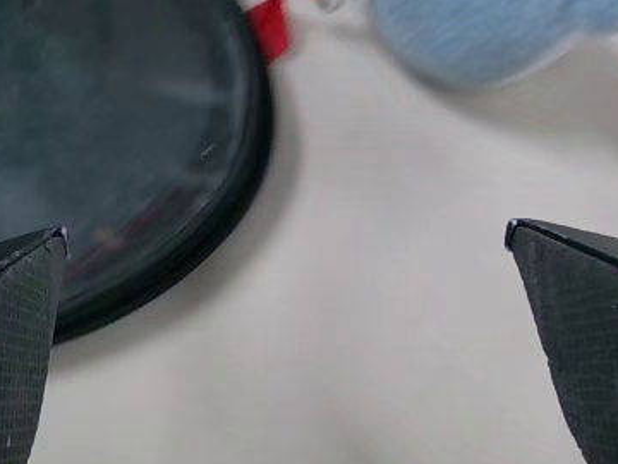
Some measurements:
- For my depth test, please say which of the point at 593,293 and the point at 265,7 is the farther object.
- the point at 265,7
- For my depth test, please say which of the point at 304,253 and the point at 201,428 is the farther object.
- the point at 304,253
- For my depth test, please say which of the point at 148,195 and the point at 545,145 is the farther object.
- the point at 545,145
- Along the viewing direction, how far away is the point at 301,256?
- Depth: 211 mm.
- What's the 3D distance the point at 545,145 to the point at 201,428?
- Around 159 mm, point to point.
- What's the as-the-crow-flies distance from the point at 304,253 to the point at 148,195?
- Estimated: 51 mm.
